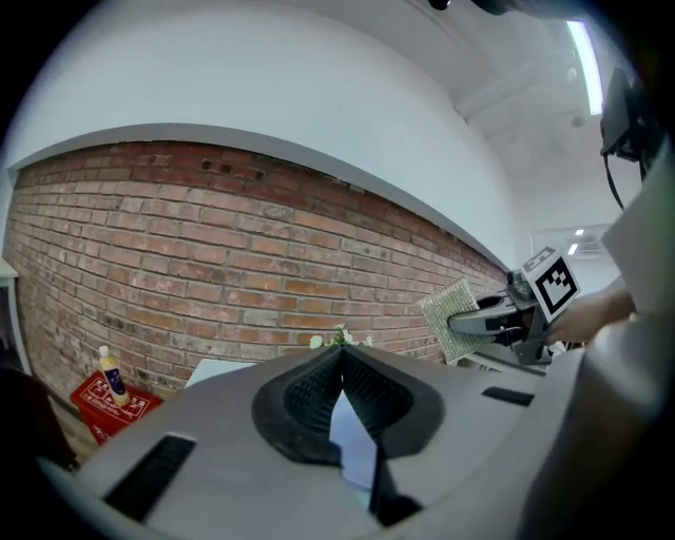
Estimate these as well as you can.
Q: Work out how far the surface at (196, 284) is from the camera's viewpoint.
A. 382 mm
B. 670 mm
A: A
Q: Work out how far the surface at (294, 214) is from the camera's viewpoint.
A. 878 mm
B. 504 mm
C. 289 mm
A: B
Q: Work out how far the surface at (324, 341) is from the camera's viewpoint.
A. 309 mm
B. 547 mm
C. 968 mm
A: B
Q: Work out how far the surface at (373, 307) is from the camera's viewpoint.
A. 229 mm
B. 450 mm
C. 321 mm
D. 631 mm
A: D
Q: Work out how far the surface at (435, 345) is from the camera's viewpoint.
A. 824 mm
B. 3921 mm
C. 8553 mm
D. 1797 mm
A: A
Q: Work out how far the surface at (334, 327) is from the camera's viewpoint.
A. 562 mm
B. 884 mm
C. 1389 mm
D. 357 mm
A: A
